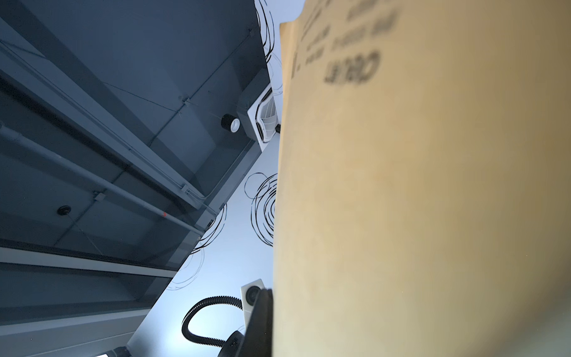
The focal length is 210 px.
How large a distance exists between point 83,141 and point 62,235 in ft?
3.337

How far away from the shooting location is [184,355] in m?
0.706

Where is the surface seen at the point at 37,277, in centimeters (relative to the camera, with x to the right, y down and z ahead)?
(-245.6, 91.0, 198.6)

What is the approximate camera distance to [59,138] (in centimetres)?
187.5

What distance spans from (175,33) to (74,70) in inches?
39.46

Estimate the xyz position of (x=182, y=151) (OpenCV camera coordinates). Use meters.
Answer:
(-1.493, -0.365, 2.975)

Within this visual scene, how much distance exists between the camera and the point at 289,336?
6.7cm

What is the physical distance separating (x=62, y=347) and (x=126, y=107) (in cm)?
213.5

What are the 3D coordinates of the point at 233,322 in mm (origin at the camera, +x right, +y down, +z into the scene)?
(-181, 468, 728)

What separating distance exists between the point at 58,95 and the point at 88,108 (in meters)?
0.185

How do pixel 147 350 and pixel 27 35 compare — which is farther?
pixel 27 35

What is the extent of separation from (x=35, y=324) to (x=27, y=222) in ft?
3.022

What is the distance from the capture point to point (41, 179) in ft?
6.132

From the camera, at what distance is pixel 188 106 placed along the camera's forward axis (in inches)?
108.44

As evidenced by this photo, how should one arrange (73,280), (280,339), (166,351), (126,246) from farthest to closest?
1. (126,246)
2. (73,280)
3. (166,351)
4. (280,339)

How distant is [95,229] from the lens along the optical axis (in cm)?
245.5

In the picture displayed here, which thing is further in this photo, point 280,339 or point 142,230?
point 142,230

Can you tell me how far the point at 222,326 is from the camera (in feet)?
2.390

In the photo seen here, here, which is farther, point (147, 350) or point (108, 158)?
point (108, 158)

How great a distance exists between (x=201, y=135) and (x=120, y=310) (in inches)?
89.73

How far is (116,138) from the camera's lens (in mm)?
1885

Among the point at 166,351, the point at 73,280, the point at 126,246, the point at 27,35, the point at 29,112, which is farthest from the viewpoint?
the point at 126,246

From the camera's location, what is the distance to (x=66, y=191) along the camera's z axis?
2.072 metres
